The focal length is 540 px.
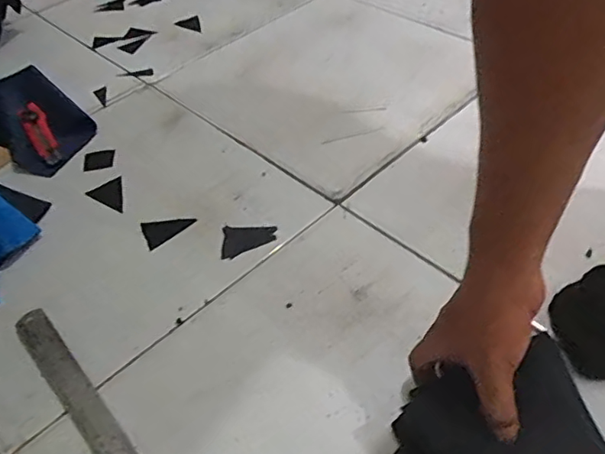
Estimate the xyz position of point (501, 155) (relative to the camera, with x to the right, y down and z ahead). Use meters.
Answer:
(0.112, -0.040, 0.303)

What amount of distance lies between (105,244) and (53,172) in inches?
6.39

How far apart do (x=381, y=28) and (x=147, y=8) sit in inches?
16.85

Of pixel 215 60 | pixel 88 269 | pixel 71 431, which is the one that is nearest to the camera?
pixel 71 431

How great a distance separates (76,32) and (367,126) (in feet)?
1.854

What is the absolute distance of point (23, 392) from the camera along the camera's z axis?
48.9cm

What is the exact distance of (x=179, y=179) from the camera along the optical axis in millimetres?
667

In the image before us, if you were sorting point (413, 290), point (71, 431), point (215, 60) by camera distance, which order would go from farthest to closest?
point (215, 60) → point (413, 290) → point (71, 431)

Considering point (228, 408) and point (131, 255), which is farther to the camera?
point (131, 255)

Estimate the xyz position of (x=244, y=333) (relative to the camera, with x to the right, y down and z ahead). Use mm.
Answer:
(-55, 100, 514)

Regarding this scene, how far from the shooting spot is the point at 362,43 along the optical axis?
33.73 inches

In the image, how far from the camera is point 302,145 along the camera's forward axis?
691mm

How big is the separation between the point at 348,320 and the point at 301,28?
0.574m

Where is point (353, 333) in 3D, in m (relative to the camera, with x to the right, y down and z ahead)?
(0.047, 0.098, 0.500)

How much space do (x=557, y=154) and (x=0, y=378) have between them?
0.492 m

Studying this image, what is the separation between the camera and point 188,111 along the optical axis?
76.5 cm

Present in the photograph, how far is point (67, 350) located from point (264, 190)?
267 millimetres

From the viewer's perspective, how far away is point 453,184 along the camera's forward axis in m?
0.664

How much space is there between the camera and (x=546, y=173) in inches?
12.14

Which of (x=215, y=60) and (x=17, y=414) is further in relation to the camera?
(x=215, y=60)

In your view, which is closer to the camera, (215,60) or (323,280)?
(323,280)

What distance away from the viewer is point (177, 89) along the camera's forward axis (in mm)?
805

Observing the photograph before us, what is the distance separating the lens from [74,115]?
2.488 ft
